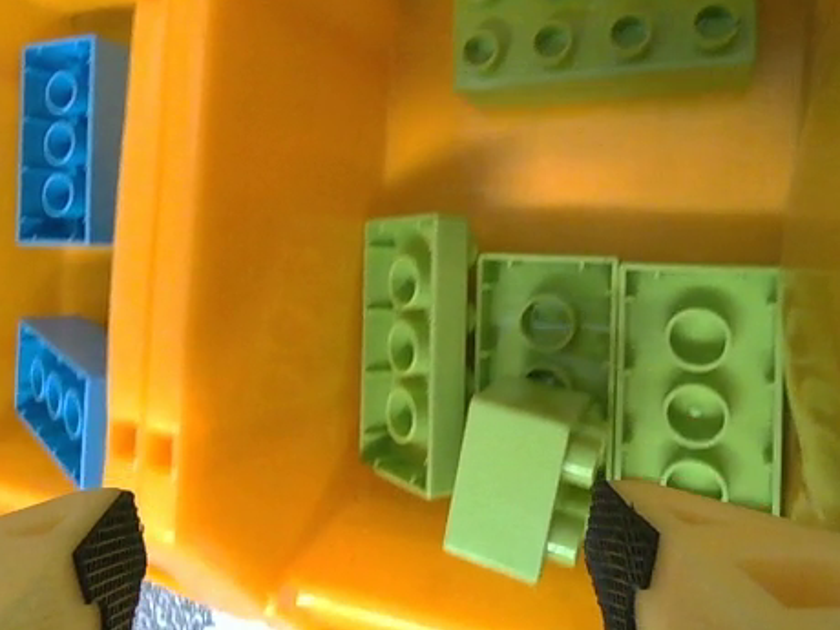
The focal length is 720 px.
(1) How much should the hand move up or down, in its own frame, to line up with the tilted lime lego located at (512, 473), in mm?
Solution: down 24 millimetres
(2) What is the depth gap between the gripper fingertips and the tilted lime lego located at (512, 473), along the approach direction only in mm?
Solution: about 34 millimetres
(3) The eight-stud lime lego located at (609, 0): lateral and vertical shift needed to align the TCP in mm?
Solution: right 53 millimetres, up 55 millimetres
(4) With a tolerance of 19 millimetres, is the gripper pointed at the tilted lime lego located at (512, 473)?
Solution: no
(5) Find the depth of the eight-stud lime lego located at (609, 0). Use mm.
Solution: about 151 millimetres
